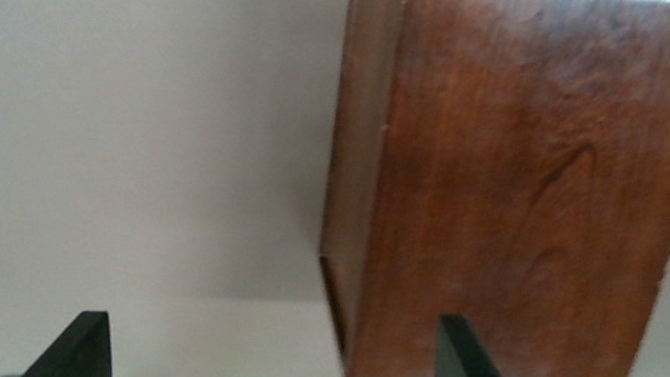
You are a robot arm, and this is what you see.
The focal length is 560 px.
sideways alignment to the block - Right: 169 mm.
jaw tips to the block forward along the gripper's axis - 243 mm.
